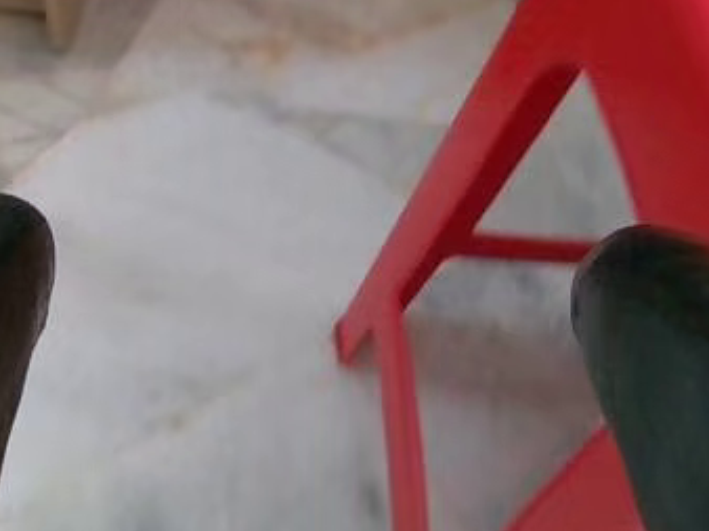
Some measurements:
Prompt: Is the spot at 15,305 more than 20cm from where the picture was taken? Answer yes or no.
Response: No.

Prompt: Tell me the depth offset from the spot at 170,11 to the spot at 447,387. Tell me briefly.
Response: Looks like -20.5cm.

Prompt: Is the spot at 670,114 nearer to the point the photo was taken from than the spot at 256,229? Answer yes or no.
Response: Yes.

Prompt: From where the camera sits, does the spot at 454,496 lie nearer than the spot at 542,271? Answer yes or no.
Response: Yes.

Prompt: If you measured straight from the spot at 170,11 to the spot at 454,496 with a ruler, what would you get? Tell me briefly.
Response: About 58.8cm, straight-line.

